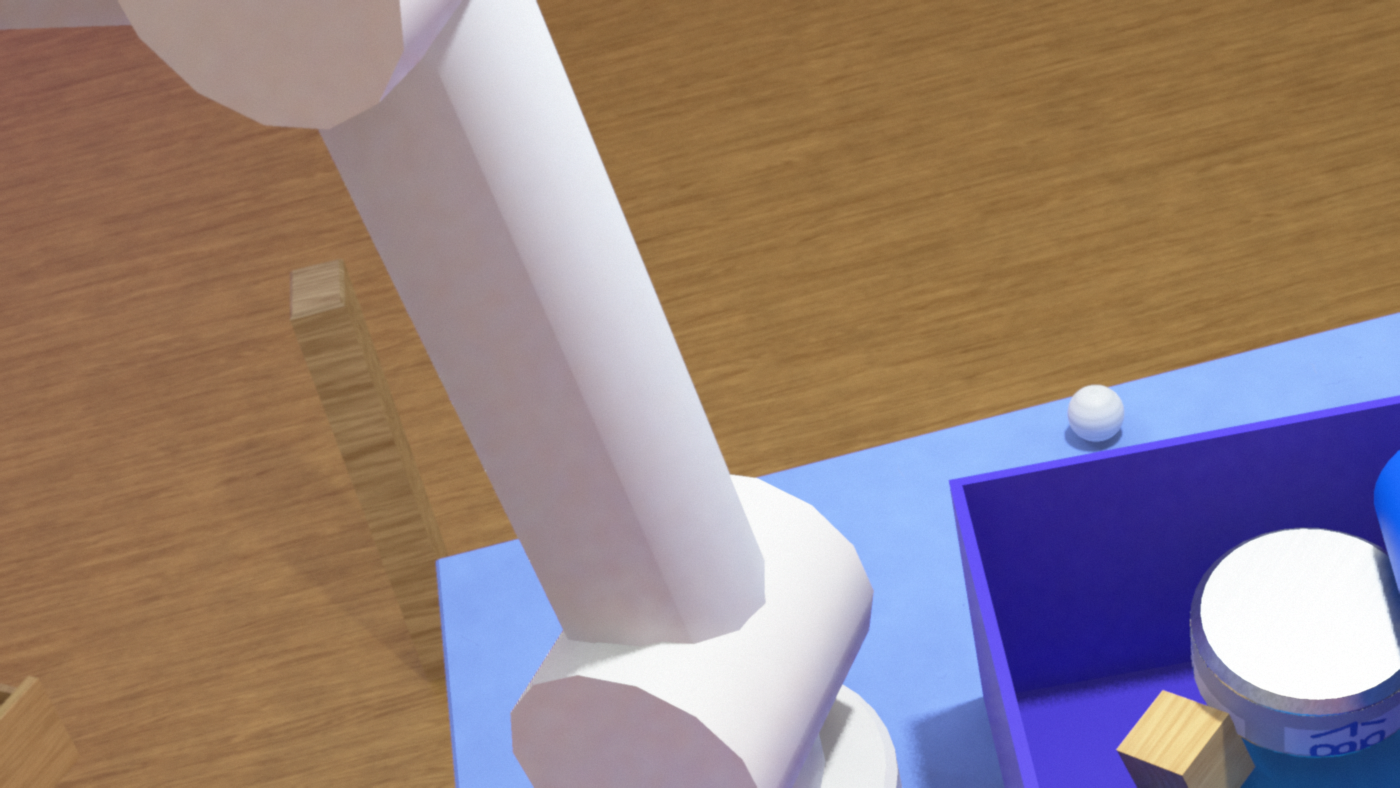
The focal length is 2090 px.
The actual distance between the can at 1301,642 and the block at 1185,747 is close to 56 millimeters.
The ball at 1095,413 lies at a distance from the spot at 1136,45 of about 2290 millimeters.
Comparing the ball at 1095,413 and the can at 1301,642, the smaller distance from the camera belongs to the can.
